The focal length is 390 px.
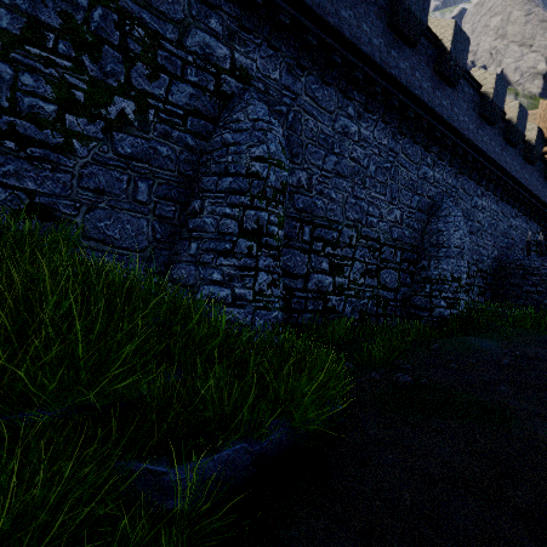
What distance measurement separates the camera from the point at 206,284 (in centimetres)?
861

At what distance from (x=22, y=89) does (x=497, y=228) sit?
21.3m

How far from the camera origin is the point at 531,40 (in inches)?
2939

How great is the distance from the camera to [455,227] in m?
15.4

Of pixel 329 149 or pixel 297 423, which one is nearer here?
pixel 297 423

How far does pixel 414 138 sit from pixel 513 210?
1136 cm

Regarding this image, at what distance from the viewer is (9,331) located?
10.2 feet

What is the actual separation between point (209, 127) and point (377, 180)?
658 centimetres

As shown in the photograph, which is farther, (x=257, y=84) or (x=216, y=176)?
(x=257, y=84)

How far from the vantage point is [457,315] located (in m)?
14.9

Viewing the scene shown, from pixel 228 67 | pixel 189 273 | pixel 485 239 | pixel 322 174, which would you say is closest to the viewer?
pixel 189 273

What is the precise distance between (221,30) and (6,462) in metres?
9.53

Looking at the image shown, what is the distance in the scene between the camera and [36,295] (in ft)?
11.0

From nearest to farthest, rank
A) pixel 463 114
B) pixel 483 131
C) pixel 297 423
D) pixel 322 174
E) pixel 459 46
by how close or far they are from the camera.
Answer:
1. pixel 297 423
2. pixel 322 174
3. pixel 459 46
4. pixel 463 114
5. pixel 483 131

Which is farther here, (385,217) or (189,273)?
(385,217)

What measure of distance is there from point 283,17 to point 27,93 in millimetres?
6133

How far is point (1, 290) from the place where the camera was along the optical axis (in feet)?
11.8

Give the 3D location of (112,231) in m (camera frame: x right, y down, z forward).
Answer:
(-3.28, -0.87, 8.48)

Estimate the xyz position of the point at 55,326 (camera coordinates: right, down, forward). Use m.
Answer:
(-1.66, 0.41, 3.21)

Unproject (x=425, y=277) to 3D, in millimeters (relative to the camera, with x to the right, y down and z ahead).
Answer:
(6276, 149, 15406)

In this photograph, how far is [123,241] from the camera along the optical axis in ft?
28.3

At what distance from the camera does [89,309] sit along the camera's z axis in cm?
347

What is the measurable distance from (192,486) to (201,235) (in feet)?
19.9
